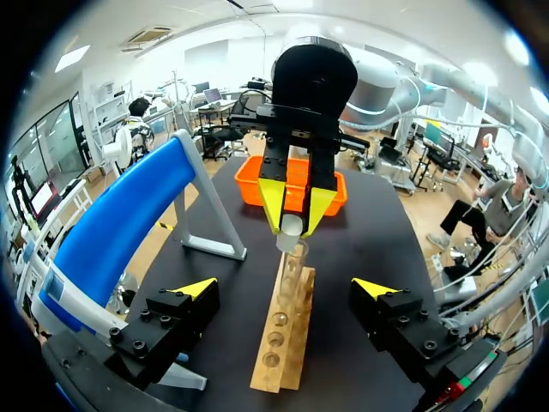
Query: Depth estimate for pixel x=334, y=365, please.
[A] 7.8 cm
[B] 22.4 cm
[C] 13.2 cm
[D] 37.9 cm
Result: [B] 22.4 cm
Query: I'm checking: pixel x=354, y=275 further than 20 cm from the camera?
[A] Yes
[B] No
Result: [A] Yes
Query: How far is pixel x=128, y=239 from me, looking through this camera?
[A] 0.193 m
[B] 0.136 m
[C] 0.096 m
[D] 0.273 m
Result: [B] 0.136 m
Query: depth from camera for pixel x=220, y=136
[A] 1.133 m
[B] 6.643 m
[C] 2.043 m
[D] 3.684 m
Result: [C] 2.043 m
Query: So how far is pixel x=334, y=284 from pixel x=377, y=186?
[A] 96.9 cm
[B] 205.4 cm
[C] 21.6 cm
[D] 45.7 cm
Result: [D] 45.7 cm
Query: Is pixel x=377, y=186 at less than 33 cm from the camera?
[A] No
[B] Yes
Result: [A] No
